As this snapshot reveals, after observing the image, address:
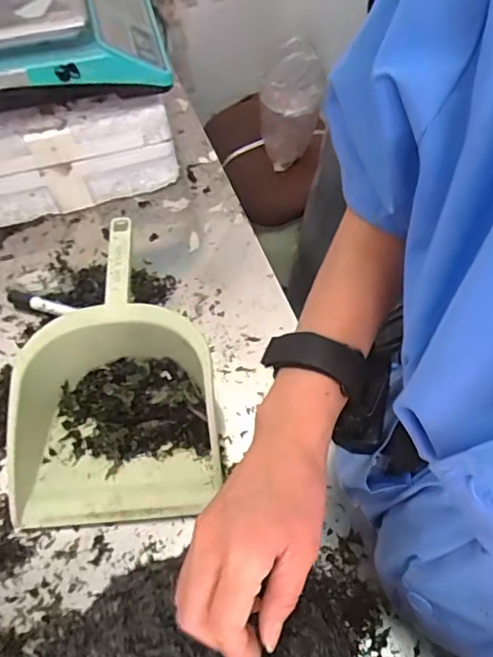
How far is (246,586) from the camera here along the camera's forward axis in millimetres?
257

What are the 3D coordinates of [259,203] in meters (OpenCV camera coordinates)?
(0.032, -0.233, 1.087)

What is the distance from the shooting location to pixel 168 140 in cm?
78.9

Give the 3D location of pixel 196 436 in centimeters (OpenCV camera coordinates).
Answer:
(-5.5, 12.7, 60.3)

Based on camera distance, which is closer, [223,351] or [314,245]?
[223,351]

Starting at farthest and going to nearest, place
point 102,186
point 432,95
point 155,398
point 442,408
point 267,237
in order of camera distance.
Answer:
point 267,237 > point 102,186 > point 155,398 > point 432,95 > point 442,408

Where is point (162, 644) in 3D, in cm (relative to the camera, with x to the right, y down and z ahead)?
(-5.2, 20.0, 31.4)

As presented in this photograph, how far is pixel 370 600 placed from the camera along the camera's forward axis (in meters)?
0.499

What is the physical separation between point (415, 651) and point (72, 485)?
1.311 ft

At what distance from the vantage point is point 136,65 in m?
0.713

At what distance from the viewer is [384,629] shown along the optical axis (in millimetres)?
483

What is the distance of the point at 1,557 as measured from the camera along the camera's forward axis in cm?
54.4

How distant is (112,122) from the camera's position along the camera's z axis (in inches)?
30.13

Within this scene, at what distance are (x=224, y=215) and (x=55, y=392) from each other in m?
0.360

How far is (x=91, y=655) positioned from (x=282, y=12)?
1.179 m

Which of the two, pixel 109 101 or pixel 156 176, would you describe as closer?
pixel 109 101

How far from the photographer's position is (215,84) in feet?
4.004

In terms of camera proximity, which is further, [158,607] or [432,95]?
[158,607]

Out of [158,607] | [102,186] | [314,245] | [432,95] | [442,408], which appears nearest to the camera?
[442,408]

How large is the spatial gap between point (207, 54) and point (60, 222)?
0.558 meters

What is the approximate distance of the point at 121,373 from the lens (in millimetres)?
640

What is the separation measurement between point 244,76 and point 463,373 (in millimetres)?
1150
